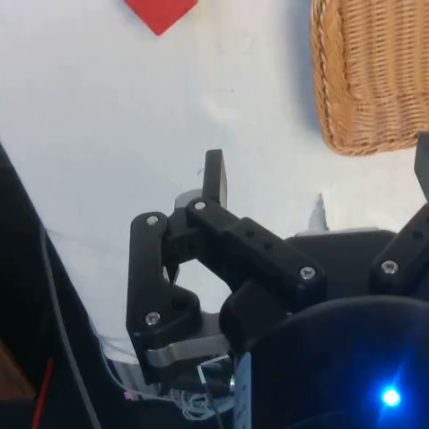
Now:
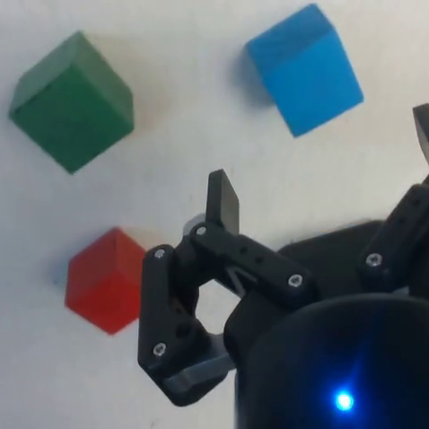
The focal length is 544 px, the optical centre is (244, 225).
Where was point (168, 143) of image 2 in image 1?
out of view
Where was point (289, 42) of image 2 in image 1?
out of view
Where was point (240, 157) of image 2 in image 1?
out of view
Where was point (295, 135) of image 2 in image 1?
out of view
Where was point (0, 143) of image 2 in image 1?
out of view
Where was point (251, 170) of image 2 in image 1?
out of view
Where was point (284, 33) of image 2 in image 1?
out of view
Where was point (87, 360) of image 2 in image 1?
[143, 91]
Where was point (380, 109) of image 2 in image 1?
out of view
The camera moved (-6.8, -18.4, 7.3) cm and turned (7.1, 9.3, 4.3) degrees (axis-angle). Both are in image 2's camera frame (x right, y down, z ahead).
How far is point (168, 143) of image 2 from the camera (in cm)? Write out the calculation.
In image 1: out of view, so can't triangulate
Depth by eye ≈ 38.3 cm
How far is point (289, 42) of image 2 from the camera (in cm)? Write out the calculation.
In image 1: out of view, so can't triangulate
Depth by eye ≈ 32.3 cm
